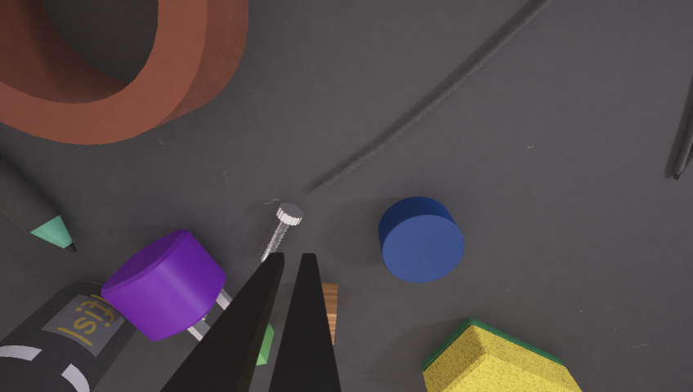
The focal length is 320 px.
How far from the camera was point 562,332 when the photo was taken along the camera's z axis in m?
0.23

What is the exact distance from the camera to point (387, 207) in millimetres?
185

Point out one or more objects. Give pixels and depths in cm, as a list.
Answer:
- bolt (287, 218): 17.1 cm
- sponge (493, 363): 19.6 cm
- cylinder (419, 240): 16.9 cm
- charger (168, 287): 15.8 cm

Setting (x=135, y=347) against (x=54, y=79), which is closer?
(x=54, y=79)

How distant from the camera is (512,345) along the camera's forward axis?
0.721ft

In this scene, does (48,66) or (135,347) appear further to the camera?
(135,347)

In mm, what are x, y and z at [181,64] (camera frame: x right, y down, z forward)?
(-55, -44, 107)

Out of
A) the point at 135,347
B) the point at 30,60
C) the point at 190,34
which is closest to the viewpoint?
the point at 190,34

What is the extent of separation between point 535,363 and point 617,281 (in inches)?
2.98

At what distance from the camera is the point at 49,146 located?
6.64 inches

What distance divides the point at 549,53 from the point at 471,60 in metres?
0.04

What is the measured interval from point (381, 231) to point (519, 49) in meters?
0.11

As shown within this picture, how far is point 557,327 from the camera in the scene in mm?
227

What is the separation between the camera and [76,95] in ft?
0.41

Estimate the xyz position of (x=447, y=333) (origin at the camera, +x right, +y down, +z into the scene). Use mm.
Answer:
(72, 99, 229)

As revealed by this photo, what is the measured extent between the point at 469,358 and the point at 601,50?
0.18m

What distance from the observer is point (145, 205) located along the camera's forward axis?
0.18 m

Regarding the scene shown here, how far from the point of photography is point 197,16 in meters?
0.10
